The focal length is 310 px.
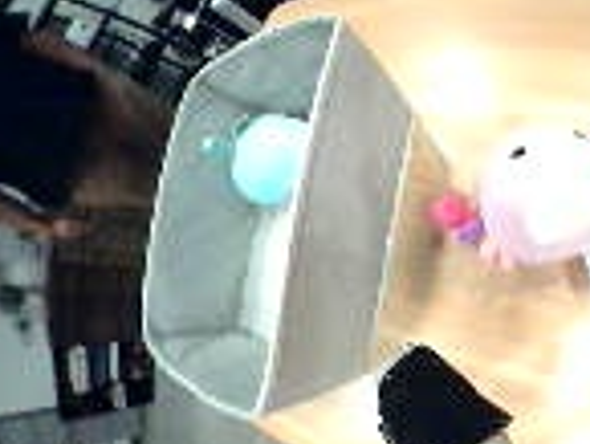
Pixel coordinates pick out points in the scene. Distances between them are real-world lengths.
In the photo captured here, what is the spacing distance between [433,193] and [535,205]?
143 mm

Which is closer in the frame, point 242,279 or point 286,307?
point 286,307

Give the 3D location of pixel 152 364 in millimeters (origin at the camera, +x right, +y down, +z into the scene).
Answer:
(-1270, 1122, 2389)

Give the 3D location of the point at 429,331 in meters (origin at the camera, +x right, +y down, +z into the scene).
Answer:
(0.134, 0.109, 0.275)

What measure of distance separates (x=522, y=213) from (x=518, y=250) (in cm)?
2.7

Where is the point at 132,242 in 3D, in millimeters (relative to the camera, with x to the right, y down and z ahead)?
(-1110, 92, 2051)

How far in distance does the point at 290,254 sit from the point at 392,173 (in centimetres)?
16.5

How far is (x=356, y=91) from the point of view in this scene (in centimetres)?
25.6

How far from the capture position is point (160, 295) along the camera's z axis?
37.3 centimetres

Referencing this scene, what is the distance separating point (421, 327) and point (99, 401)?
108.46 inches

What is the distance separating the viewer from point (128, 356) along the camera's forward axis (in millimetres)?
2249

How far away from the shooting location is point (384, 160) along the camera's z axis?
0.301m

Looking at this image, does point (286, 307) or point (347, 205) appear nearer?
point (286, 307)

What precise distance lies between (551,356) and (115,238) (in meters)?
2.272

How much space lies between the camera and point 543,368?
19.2 centimetres

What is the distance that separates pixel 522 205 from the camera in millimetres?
173

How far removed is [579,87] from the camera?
0.728 feet

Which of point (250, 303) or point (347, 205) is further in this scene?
point (250, 303)

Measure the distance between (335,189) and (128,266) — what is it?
2.233 meters

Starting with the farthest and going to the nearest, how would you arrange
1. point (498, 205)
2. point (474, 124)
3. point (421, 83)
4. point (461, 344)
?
1. point (421, 83)
2. point (474, 124)
3. point (461, 344)
4. point (498, 205)

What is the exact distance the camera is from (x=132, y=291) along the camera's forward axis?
2121 mm

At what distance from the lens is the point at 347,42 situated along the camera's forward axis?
241mm

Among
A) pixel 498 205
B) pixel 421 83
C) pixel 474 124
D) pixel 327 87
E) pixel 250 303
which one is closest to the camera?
pixel 498 205
